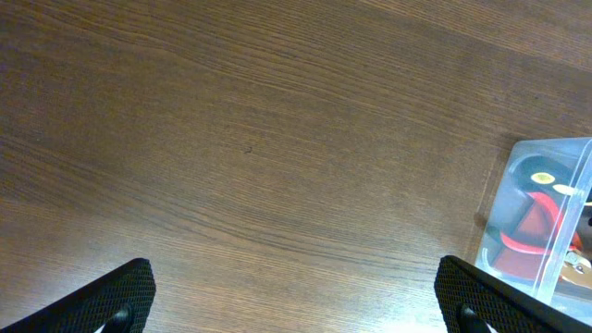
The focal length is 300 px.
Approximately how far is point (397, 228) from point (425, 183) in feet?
0.193

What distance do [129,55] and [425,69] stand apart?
0.988ft

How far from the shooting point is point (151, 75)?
0.296 meters

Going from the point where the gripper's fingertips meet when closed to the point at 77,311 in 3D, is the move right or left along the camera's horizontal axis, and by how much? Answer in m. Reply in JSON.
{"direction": "left", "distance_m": 0.046}

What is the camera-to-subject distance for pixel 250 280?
0.325 metres

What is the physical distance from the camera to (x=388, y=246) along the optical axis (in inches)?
13.12

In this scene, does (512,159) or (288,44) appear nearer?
(288,44)

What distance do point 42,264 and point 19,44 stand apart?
218 mm

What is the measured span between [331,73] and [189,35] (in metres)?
0.147

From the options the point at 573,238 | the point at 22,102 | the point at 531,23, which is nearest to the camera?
the point at 22,102

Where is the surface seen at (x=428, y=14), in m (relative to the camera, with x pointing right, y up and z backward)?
(0.137, 0.159, -0.310)

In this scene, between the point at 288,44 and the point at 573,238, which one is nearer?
the point at 288,44

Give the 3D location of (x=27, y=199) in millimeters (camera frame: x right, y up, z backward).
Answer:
(-272, -32, -299)

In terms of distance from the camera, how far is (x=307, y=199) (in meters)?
0.321

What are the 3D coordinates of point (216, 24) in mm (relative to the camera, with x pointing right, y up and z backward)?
(-80, 141, -296)

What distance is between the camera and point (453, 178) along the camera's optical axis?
330 mm

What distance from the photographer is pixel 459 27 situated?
1.029ft

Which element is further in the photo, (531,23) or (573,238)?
(573,238)

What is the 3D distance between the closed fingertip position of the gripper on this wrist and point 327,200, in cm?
23.0

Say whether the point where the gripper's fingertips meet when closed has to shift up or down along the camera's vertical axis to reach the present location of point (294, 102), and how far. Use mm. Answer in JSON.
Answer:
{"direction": "up", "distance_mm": 101}

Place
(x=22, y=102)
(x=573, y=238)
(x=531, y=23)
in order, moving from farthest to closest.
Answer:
1. (x=573, y=238)
2. (x=531, y=23)
3. (x=22, y=102)

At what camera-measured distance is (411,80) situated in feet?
1.036

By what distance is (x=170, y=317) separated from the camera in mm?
323

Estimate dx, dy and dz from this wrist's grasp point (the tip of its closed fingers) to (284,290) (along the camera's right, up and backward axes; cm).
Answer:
(-1.3, -10.2, -23.4)

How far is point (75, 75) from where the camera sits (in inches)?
11.45

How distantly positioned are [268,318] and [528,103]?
1.225 ft

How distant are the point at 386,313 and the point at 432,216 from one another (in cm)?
12.2
